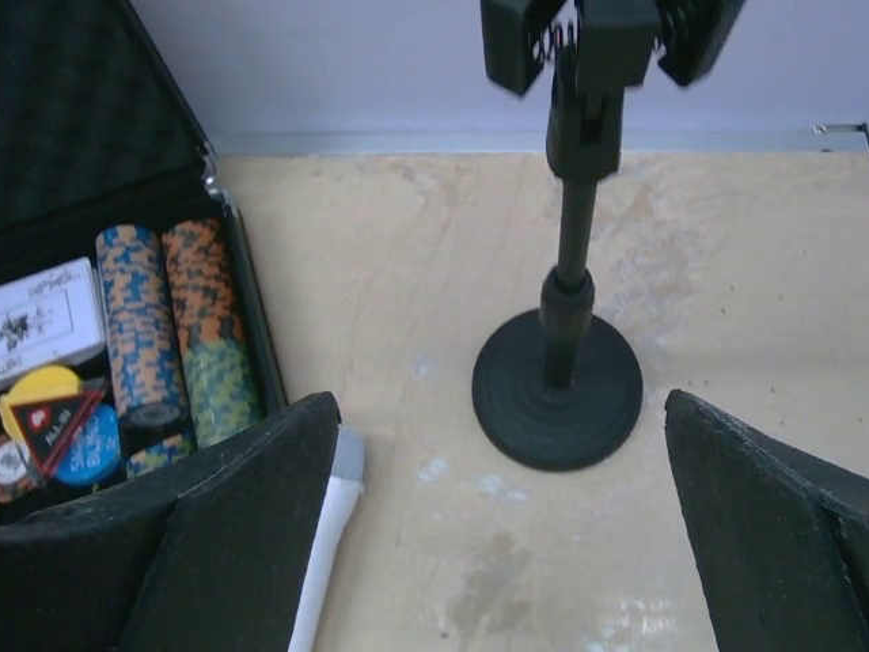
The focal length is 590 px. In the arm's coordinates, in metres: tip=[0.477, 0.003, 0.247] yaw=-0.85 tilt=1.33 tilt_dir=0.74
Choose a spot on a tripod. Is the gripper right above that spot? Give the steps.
Tripod: at (558, 386)
Going straight down, the gripper lands at: (522, 567)
Offset right in the picture ≈ 0.025 m
Offset up in the picture ≈ 0.101 m
Picture right, in the arm's axes = (cos(yaw), sin(yaw)) = (cos(-0.85), sin(-0.85)) = (0.660, -0.751)
Picture up, in the arm's axes = (-sin(yaw), cos(yaw)) = (0.751, 0.660)
Move = offset right × picture right + offset up × picture up = 0.025 × (0.660, -0.751) + 0.101 × (0.751, 0.660) = (0.092, 0.048) m
Target = tip + move = (0.477, 0.003) + (0.092, 0.048) = (0.569, 0.051) m
Length of the move = √(0.092² + 0.048²) = 0.104 m
Lined up (within 0.02 m)? 0.104 ≥ 0.02, so no
